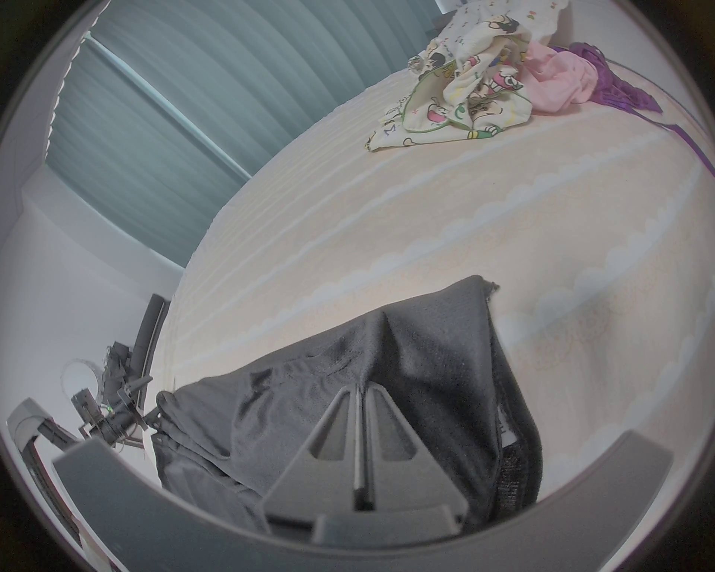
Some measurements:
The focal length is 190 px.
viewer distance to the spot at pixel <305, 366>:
12.8 cm
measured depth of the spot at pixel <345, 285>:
15.8 cm
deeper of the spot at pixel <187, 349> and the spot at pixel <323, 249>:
the spot at pixel <187, 349>
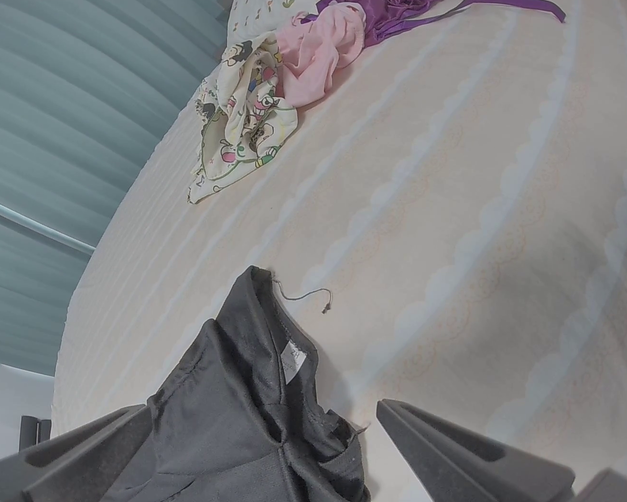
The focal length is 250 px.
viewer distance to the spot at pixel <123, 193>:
123.2 cm
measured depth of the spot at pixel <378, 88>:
26.1 cm
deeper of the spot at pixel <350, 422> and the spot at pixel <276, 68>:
the spot at pixel <276, 68>
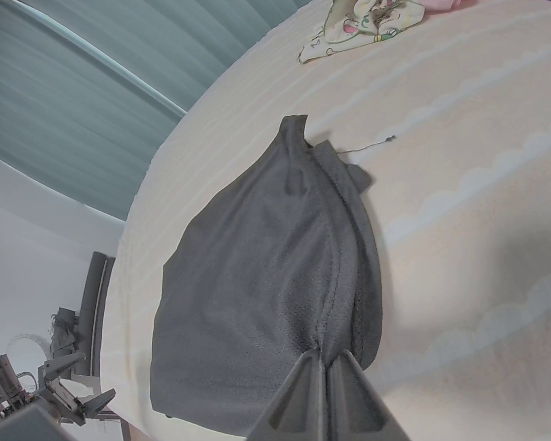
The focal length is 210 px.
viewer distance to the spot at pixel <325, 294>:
11.4 cm
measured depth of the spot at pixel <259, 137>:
30.4 cm
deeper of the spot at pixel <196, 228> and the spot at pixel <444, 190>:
the spot at pixel <196, 228>
